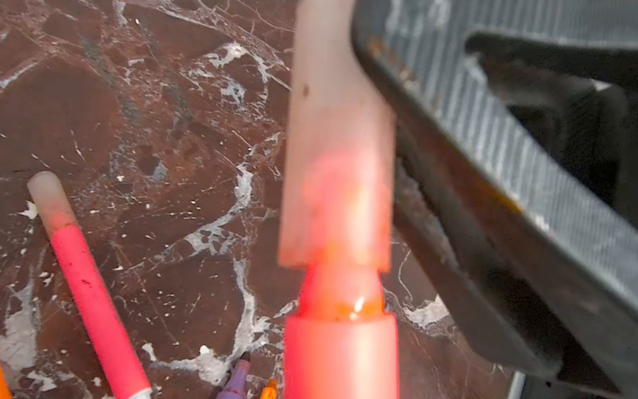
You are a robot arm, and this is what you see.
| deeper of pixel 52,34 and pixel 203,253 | pixel 52,34 |
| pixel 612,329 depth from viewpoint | 0.060m |
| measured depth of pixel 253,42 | 0.449m |
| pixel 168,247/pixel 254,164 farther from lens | pixel 254,164 |
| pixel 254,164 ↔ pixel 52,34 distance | 0.168m |
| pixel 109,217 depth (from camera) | 0.268m |
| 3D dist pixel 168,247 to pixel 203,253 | 0.022m |
